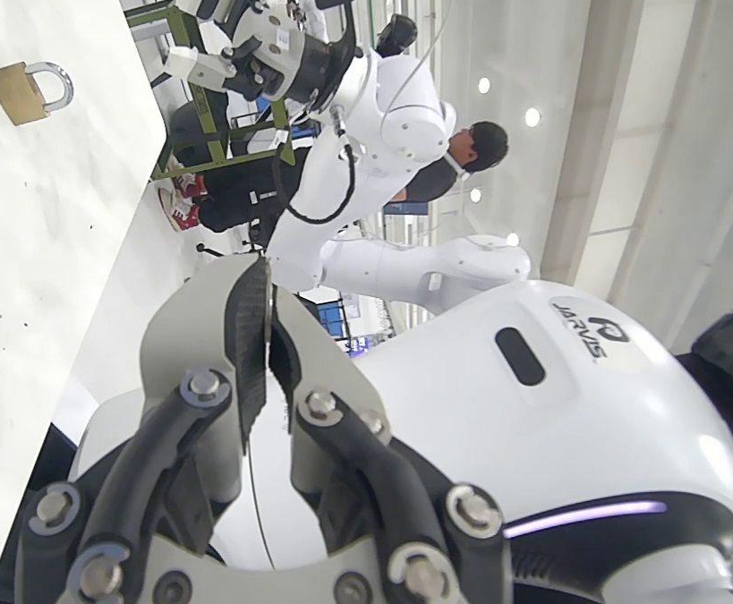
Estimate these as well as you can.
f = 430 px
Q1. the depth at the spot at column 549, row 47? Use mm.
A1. The spot at column 549, row 47 sits about 4269 millimetres away.

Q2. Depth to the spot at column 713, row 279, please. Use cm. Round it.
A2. Around 355 centimetres.

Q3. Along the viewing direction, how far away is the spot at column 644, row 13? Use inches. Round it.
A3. That's 123 inches.

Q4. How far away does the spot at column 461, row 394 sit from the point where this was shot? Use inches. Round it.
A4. It's 16 inches away.

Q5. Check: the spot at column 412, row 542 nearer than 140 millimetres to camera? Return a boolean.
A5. true

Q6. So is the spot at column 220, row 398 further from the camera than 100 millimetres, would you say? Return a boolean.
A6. false

